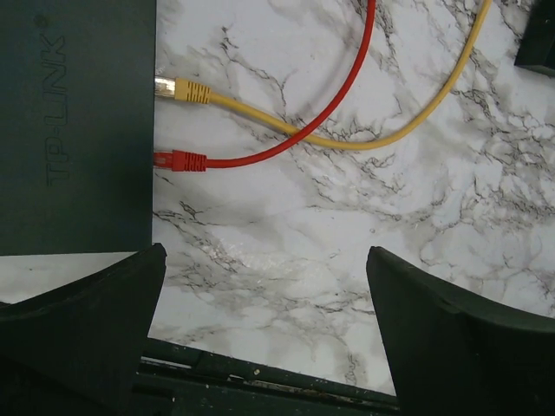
Q: Give me the range from the camera to the red plug at column 180, row 160. A rough figure will do.
A: Around 21 cm
Q: Give me the range from the camera to the switch at column 77, row 130. A rough figure will do.
A: Around 18 cm
Q: Give me the range from the camera to the surface at column 235, row 361. A rough figure will do.
A: Around 29 cm
Q: Give me the range from the camera to the surface at column 431, row 267. A rough figure will do.
A: Around 35 cm
Q: Give me the range from the camera to the surface at column 297, row 334. A rough figure will do.
A: Around 30 cm
